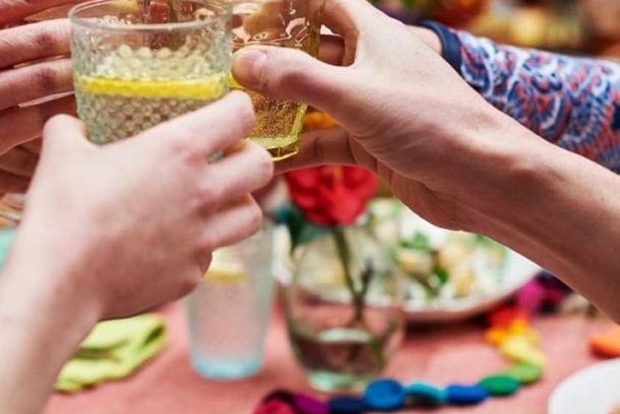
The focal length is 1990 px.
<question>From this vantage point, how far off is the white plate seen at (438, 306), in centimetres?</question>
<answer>That's 175.0 cm.</answer>
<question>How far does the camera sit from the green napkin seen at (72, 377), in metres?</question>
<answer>Looks like 1.679 m.</answer>
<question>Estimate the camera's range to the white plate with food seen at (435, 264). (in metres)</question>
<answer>Approximately 1.780 m.</answer>
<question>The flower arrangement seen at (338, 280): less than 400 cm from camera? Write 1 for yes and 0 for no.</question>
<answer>1</answer>
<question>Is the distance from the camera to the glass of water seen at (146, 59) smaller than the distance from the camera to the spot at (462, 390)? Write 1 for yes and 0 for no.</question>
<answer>1</answer>
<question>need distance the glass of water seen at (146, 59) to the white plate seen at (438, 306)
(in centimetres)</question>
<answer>I get 66.6 cm.</answer>
